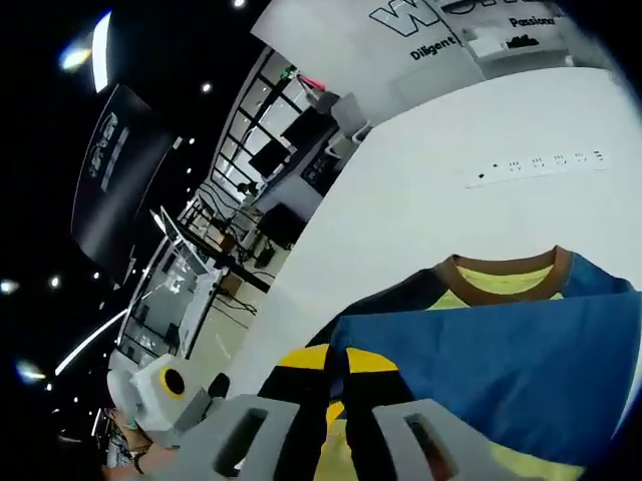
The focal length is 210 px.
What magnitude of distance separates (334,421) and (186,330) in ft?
1.805

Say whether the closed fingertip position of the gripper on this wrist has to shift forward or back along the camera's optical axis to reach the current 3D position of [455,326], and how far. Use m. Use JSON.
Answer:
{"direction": "forward", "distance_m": 0.028}

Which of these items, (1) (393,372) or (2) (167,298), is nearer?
(1) (393,372)

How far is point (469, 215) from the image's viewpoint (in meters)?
0.236

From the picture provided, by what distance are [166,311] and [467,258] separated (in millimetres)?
6295

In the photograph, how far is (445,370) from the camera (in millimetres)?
131

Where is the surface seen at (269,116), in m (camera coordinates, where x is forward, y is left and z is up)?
(3.263, 1.197, 2.512)

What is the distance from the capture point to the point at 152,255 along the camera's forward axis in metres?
4.121

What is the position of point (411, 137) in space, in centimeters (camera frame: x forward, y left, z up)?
(51.4, -22.4, 32.3)

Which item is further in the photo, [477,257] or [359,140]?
[359,140]

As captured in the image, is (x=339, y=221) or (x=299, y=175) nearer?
(x=339, y=221)

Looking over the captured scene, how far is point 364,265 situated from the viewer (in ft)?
1.093

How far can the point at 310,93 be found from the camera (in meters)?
1.899

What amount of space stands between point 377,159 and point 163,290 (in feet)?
19.916

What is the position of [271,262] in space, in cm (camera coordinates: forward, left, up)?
(299.6, 90.1, -16.8)

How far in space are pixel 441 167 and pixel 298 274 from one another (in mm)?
378

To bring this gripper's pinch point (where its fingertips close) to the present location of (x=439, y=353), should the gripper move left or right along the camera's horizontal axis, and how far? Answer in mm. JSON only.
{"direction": "right", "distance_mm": 78}

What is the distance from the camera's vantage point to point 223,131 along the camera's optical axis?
366.7cm

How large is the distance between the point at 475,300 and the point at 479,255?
0.060 metres

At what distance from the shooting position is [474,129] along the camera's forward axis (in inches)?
12.84

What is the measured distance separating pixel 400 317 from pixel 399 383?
13.9cm

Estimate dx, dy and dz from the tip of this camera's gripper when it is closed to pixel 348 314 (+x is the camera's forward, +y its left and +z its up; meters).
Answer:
(0.115, -0.007, -0.020)

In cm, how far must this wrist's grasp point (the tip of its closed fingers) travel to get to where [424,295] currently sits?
12.1

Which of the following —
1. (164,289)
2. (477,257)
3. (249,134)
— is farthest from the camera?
(164,289)

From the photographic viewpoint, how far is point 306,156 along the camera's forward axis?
6.525ft

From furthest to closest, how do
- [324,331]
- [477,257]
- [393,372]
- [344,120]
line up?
[344,120] → [324,331] → [477,257] → [393,372]

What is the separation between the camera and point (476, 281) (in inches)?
6.88
